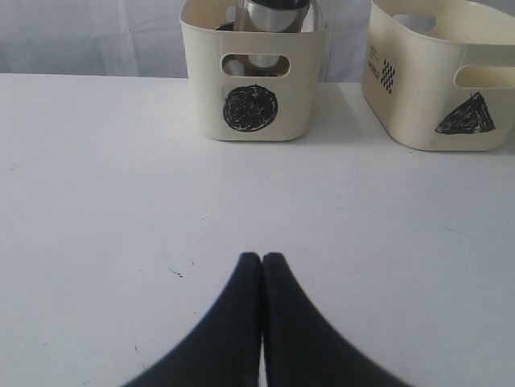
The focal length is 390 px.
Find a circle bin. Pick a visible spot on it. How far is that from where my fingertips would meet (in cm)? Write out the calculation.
Where the fingertips would meet: pixel (261, 281), depth ≈ 12.0 cm
Circle bin: pixel (245, 106), depth ≈ 48.0 cm
Ahead = object depth - fingertip depth = 48.0 - 12.0 = 36.0 cm
Right of the fingertips ≈ -1.4 cm
Down from the fingertips ≈ -11.5 cm
Total distance = sqrt(ahead^2 + right^2 + down^2) = sqrt(36.0^2 + (-1.4)^2 + (-11.5)^2) = 37.8 cm
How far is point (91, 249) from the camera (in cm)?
35.1
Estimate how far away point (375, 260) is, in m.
0.355
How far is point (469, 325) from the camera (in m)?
0.303
